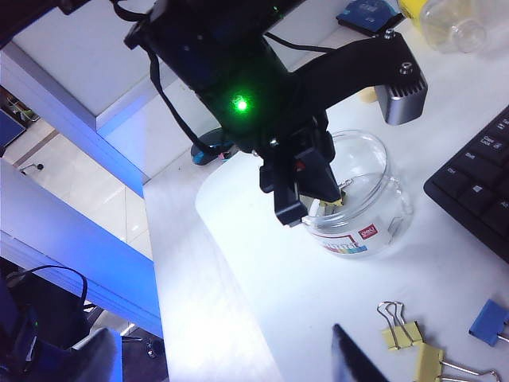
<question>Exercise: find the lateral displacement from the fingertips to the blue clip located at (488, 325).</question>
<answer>right: 0.158 m</answer>
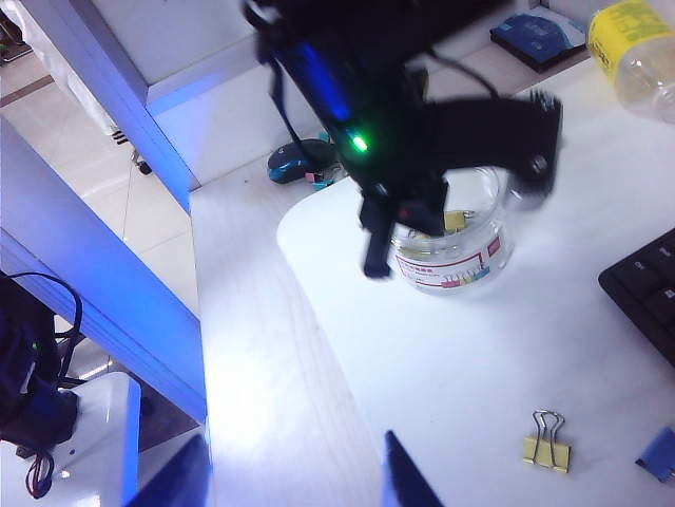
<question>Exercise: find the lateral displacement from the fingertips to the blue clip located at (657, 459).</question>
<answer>right: 0.182 m</answer>
